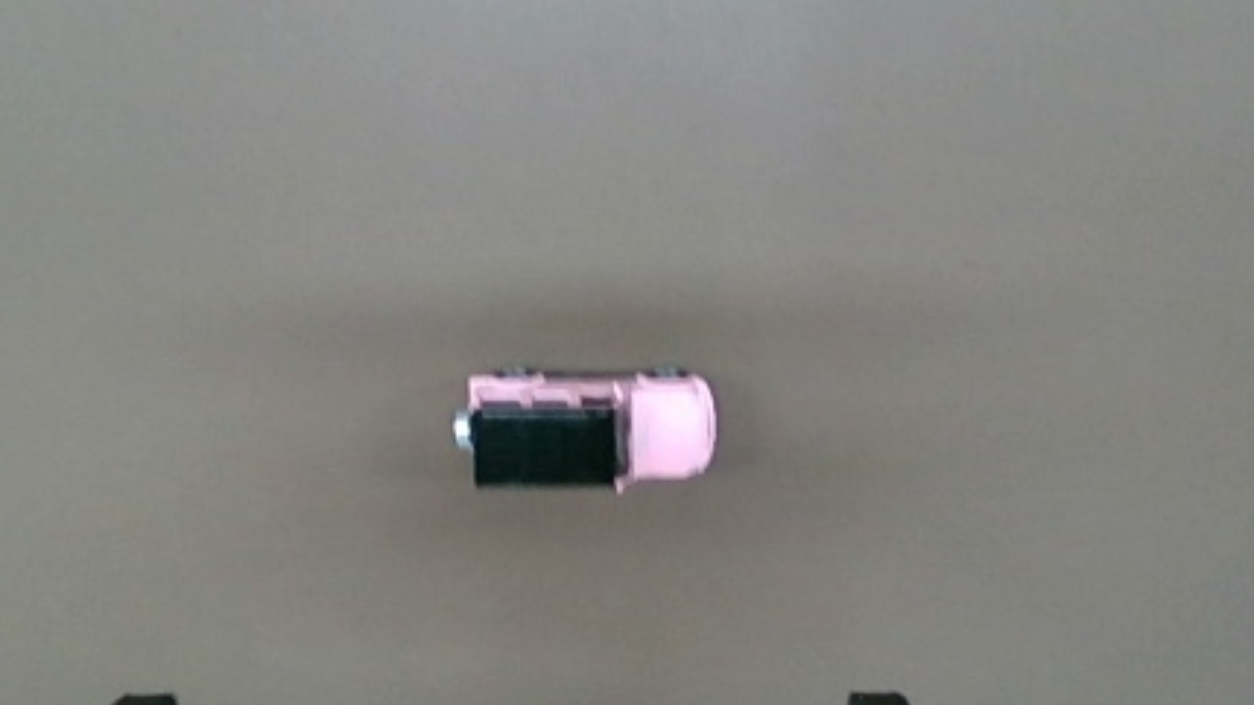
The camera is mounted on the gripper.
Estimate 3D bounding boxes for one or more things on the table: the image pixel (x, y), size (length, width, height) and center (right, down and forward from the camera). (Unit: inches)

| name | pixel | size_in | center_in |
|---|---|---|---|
| pink toy car | [518, 425] | [5.0, 2.2, 1.9] | [-0.8, 1.4, 22.9] |

